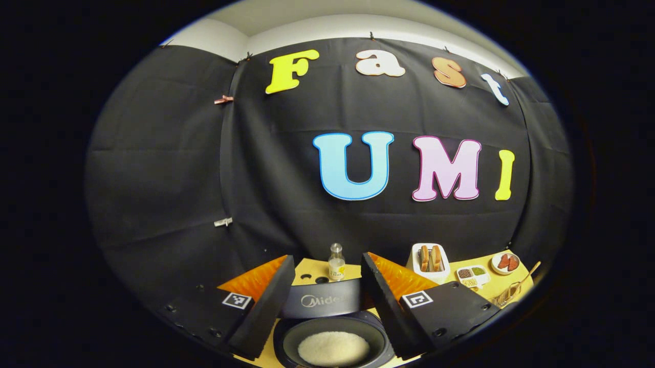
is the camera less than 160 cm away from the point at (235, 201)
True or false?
True.

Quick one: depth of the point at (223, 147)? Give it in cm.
Around 70.2 cm.

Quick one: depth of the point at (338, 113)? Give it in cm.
It's 62.3 cm away.

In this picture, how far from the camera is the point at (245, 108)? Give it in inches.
Looks like 27.4 in.

